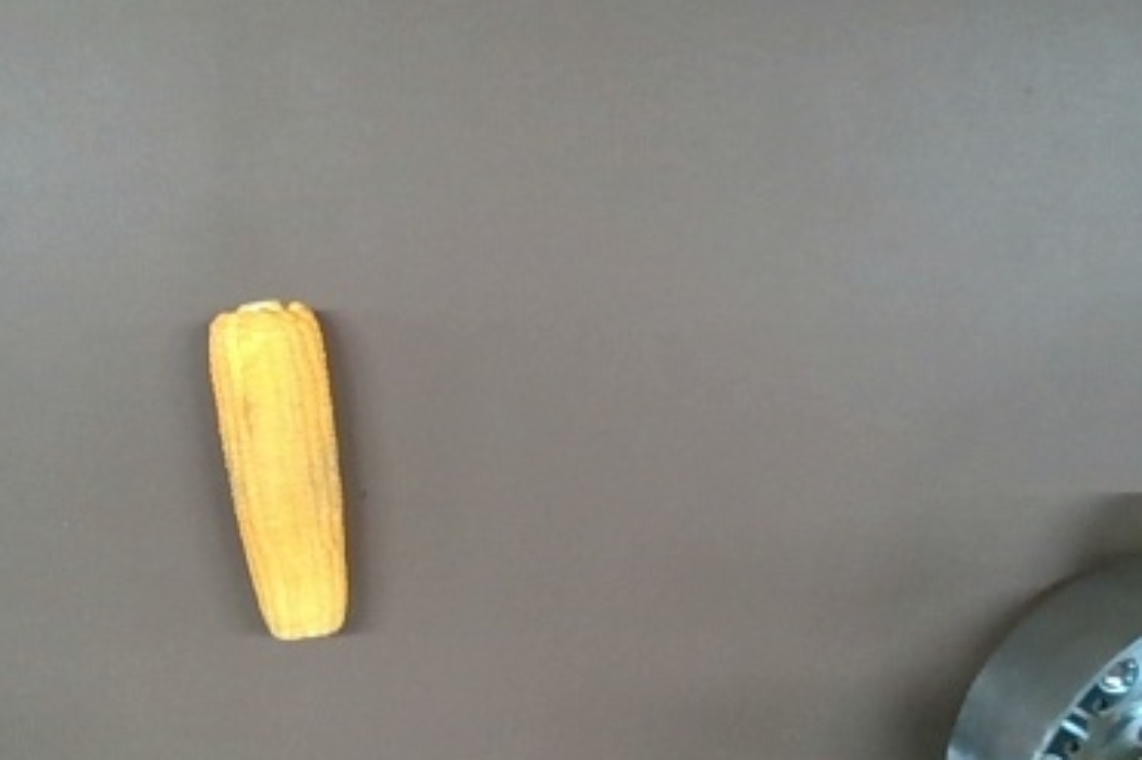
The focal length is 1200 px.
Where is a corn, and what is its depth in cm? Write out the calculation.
Location: (266, 349)
Endpoints: (259, 302), (307, 637)
Size in pixels = √((307 - 259)² + (637 - 302)²) = 338 px
Physical size ≈ 15.4 cm
Distance from the camera = focal length × physical size / size in pixels = 1200 × 15.4 / 338 = 54.7 cm
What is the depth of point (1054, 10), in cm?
53.9
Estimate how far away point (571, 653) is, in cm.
58.9
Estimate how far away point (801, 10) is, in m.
0.54
